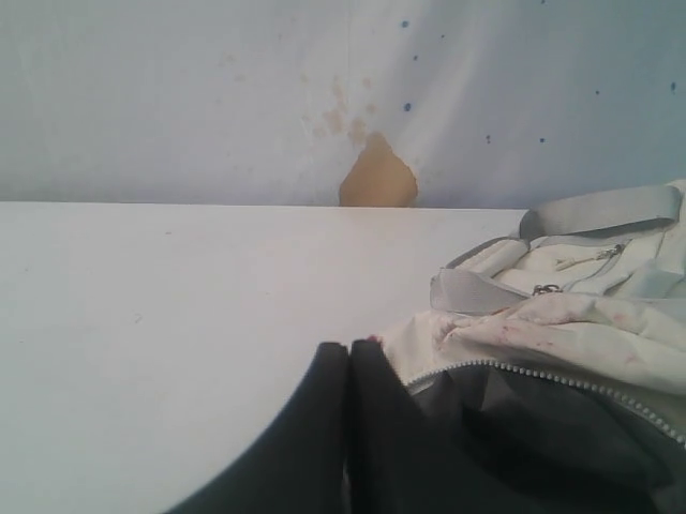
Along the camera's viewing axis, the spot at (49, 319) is 51.1 centimeters out.
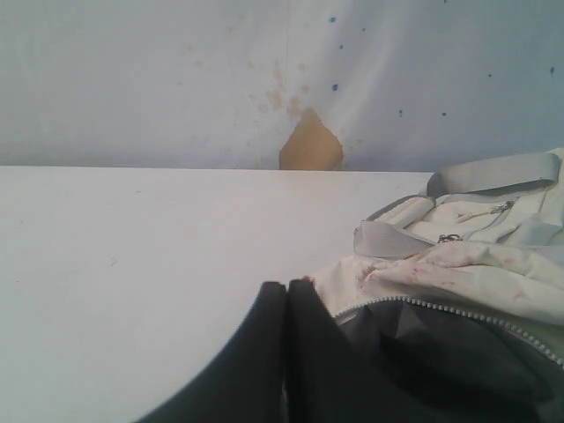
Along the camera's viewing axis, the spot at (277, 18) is 69.8 centimeters out.
